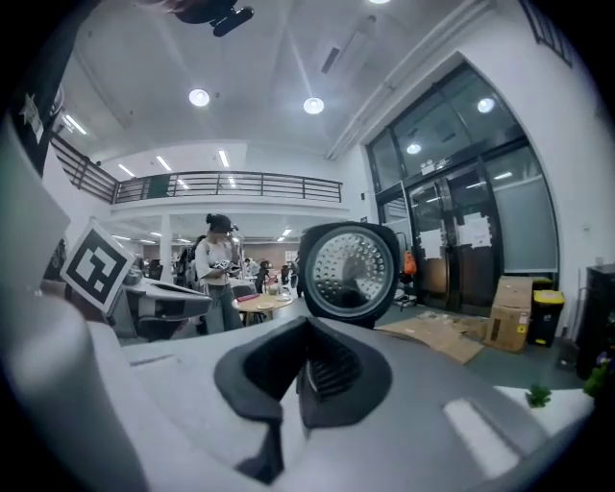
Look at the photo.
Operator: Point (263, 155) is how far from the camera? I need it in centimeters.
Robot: 418.8 cm
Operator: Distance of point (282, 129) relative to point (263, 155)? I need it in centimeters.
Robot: 101.5 cm
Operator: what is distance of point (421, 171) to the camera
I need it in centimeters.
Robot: 231.2 cm
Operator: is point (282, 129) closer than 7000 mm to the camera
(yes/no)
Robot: Yes
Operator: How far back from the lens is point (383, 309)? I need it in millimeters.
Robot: 349 mm
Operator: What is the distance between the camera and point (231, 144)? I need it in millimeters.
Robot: 3752 mm
